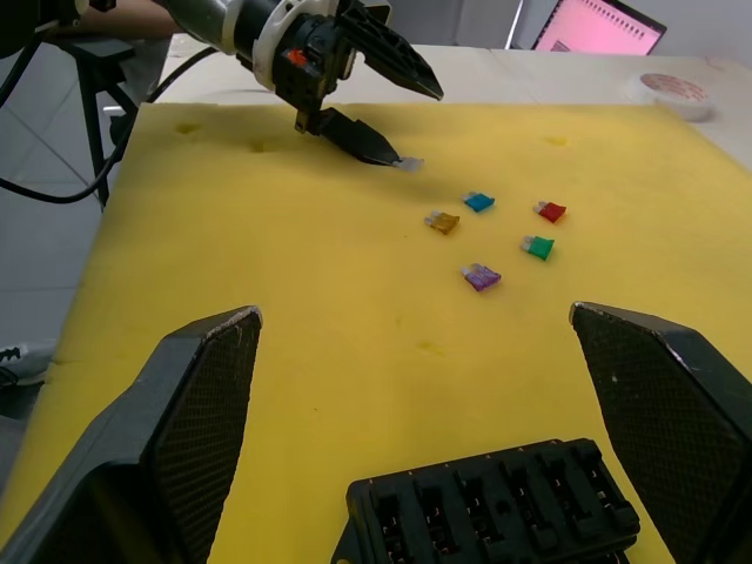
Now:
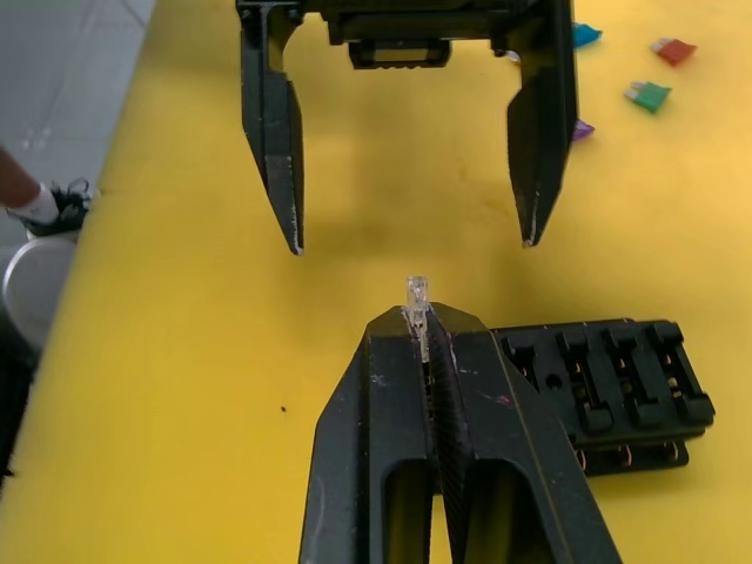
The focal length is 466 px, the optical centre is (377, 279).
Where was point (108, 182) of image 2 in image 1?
[65, 353]
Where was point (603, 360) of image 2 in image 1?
[540, 481]
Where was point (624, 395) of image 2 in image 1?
[564, 512]
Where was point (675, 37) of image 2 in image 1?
[549, 200]
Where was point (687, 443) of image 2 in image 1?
[626, 551]
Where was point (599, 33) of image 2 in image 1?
[493, 200]
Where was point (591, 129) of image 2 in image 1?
[499, 277]
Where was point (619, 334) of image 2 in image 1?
[550, 456]
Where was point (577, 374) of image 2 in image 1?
[522, 497]
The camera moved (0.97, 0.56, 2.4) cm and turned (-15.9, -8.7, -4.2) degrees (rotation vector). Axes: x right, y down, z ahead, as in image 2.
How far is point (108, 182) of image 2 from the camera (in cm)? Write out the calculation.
Same point in image 1: (65, 353)
Lens distortion: small
With the camera's turn undone = (65, 353) rotated by (15.9, 8.7, 4.2) degrees = (159, 203)
Parallax in x = 159 - 108 = 51 px
Pixels from centre = 159 - 377 = -218 px
Depth = (focal length × move right - pixels from centre × move ahead) / parallax = (466 × 0.97 - (-218) × 2.4) / 51 = (452.02 - (-523.2)) / 51 = 975.22 / 51 = 19.1 cm
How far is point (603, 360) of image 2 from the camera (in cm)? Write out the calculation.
Same point in image 1: (540, 481)
Lens distortion: small
With the camera's turn undone = (540, 481) rotated by (15.9, 8.7, 4.2) degrees = (597, 362)
Parallax in x = 597 - 603 = -6 px, too small to triangulate
Estimated depth ≈ 14.2 cm
